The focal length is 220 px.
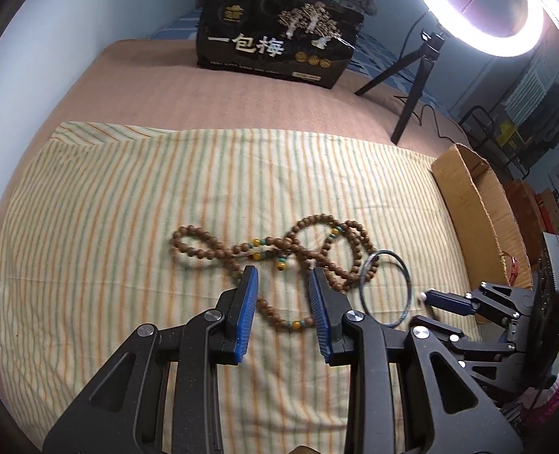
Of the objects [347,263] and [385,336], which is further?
[347,263]

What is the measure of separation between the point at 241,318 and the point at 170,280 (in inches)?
3.35

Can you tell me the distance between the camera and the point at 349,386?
13.5cm

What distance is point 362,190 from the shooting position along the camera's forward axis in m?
0.221

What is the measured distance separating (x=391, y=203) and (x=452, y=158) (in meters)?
0.140

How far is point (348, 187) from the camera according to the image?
217mm

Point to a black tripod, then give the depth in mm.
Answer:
[416, 90], 245 mm

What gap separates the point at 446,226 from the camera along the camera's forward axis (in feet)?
0.785

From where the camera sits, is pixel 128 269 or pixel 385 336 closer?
pixel 385 336

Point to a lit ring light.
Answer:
(478, 27)

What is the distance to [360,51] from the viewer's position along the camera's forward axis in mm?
596

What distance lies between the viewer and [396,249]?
199mm

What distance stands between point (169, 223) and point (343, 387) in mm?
181

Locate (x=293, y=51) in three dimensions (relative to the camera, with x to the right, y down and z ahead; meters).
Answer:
(0.020, -0.256, 0.253)

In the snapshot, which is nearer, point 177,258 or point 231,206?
point 177,258

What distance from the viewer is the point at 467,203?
0.702 ft

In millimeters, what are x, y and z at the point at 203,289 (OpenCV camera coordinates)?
(-51, 43, 141)

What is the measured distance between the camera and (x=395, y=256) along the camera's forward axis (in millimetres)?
188

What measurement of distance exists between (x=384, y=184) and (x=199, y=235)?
20.3 cm
